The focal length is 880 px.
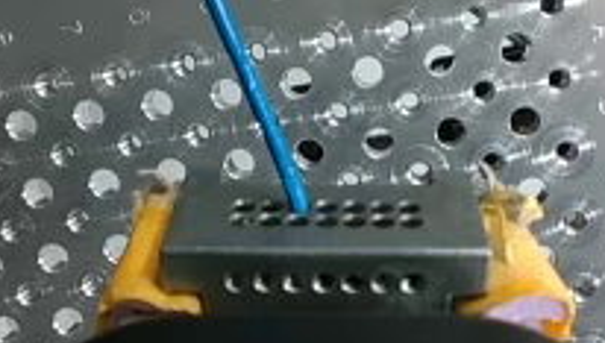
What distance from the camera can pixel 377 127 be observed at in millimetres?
252

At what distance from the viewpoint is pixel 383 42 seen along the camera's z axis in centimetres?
24.9

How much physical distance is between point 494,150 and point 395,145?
30mm

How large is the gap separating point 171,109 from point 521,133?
0.101 m

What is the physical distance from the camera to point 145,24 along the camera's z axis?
25.0cm

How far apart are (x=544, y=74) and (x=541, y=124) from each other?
0.048 ft

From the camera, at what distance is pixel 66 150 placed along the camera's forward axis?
26.0cm

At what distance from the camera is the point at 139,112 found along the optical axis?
0.255 meters

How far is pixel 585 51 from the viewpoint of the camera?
250mm

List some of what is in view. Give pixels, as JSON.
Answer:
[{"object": "connector", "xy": [327, 250]}]

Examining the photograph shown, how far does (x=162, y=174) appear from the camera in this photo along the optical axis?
25.9 cm

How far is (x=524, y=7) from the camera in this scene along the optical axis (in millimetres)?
246

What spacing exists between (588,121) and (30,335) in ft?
0.592

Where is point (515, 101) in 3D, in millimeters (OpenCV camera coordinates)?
(61, -20, 251)

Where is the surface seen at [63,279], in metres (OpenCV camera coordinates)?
(-0.072, 0.033, 0.270)
